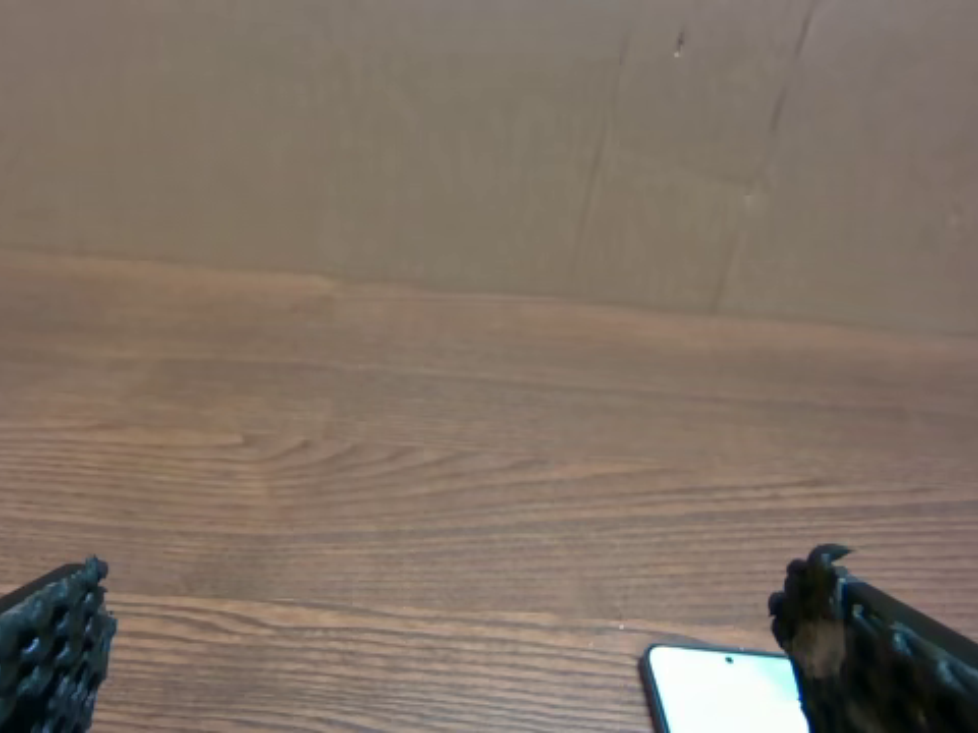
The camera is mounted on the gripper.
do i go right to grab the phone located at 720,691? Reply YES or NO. YES
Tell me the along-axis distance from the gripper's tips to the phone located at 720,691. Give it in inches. 4.6 inches
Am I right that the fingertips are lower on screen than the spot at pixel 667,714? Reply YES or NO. NO
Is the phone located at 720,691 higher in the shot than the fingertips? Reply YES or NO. NO
